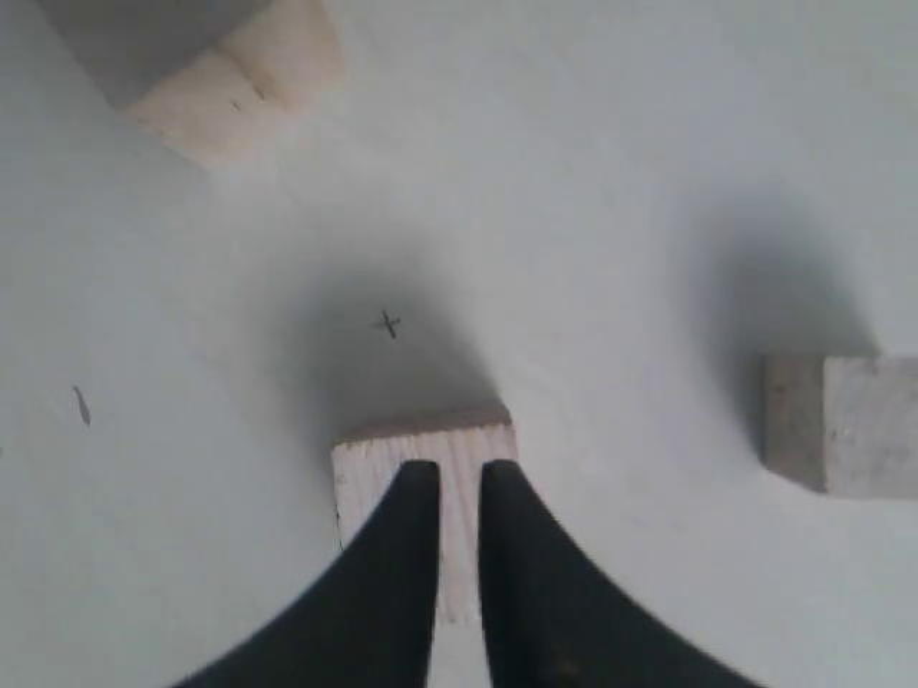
<question>What's the fingertip-to-target distance if the target is the smallest cube near (839, 423)?
a. 0.125 m b. 0.071 m c. 0.041 m</question>
<answer>a</answer>
